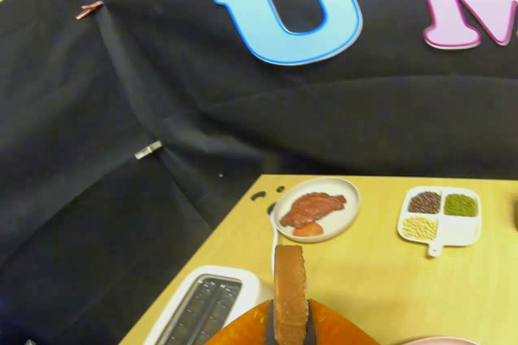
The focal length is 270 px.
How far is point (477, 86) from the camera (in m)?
0.42
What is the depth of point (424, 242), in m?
0.44
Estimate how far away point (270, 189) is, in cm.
82.0
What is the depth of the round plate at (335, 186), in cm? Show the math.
Real span ≈ 21.7 cm
Opposite edges: (272, 223), (359, 197)
Span in the image = √((359 - 272)² + (223 - 197)²) = 91 px
Distance from the camera = focal length · real span / span in the image = 270 · 21.7 / 91 = 64.4 cm
